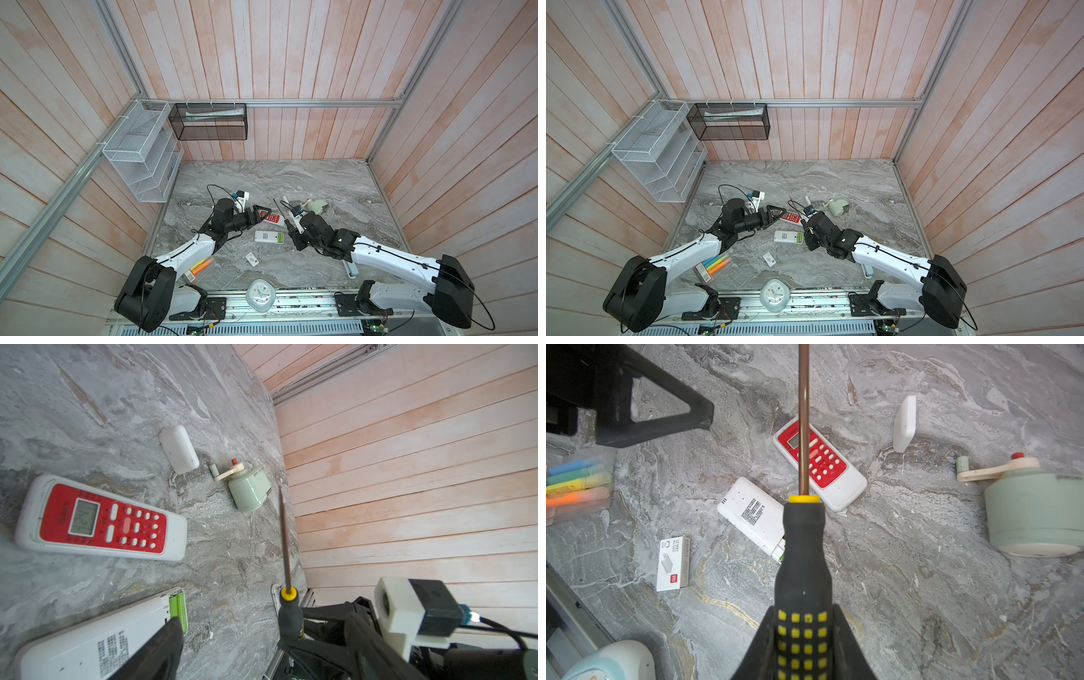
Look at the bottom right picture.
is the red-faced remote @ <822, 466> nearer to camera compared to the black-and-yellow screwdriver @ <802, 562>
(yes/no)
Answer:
No.
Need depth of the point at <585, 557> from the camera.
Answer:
Roughly 26.1 centimetres.
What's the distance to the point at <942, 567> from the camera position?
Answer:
It's roughly 19.9 centimetres from the lens.
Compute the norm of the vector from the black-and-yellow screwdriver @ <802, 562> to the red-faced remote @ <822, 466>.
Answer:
approx 17.4 centimetres
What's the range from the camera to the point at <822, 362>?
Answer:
Close to 29.9 centimetres.
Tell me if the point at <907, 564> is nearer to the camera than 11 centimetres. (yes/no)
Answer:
No.
